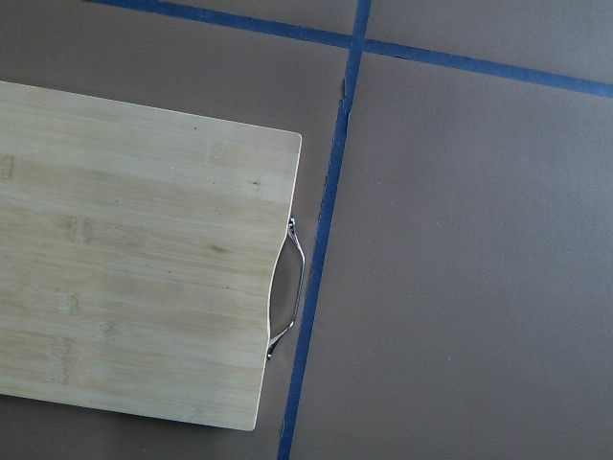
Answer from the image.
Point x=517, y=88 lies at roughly 36.0cm from the camera.
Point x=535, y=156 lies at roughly 36.4cm from the camera.
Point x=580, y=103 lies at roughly 36.2cm from the camera.
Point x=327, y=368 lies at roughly 36.9cm from the camera.
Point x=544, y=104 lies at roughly 36.1cm from the camera.
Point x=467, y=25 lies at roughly 35.5cm from the camera.
